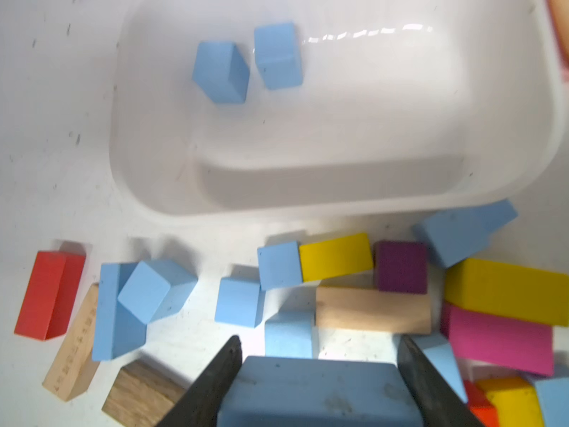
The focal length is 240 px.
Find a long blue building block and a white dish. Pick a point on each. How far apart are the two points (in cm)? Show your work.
Long blue building block: pixel (319, 396), depth ~ 7.6 cm
White dish: pixel (128, 177), depth ~ 13.9 cm
Offset in the image plane ~ 13.3 cm
Depth offset = 13.9 - 7.6 = 6.3 cm
Straight-line distance = sqrt(offset in the image plane**2 + depth offset**2) = sqrt(13.3**2 + 6.3**2) = 14.7 cm
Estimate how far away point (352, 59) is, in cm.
20.0
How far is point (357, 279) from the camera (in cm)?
17.6
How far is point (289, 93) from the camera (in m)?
0.20
